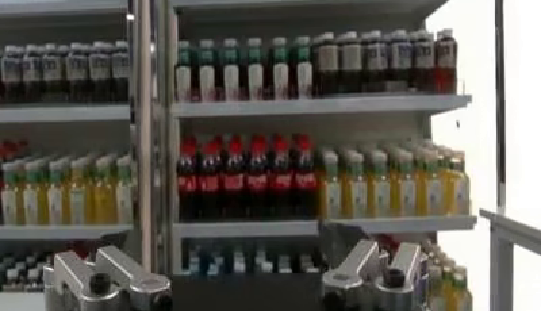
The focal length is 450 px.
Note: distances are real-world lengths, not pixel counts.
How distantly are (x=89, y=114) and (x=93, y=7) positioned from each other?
33.5 centimetres

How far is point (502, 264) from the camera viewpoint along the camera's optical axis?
1.183 m

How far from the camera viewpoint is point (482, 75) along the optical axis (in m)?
1.832

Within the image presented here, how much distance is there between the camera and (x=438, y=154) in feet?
4.581

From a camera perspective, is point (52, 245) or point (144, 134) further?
point (52, 245)

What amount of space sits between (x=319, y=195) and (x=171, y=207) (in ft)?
1.464

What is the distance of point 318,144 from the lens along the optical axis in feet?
5.484

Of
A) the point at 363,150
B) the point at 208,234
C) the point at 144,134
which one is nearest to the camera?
the point at 144,134

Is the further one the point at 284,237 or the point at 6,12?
the point at 284,237

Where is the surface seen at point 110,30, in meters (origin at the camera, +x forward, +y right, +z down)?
(1.524, -0.569, -0.443)

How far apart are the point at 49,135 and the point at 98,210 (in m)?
0.484

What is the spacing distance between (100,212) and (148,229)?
21.3 centimetres

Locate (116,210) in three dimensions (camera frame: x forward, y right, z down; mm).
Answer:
(1317, -463, 165)

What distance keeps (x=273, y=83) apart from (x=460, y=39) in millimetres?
903

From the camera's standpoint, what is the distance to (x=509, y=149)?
6.273ft

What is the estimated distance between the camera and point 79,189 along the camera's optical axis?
1300mm

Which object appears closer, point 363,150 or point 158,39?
point 158,39

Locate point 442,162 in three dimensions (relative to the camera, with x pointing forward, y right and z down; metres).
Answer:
(1.373, 0.499, 0.020)

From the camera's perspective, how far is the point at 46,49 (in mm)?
1309

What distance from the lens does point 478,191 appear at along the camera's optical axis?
1823 millimetres

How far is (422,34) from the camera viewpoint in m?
1.370

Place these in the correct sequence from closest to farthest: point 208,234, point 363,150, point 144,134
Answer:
1. point 144,134
2. point 208,234
3. point 363,150

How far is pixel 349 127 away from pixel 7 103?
116.7 centimetres
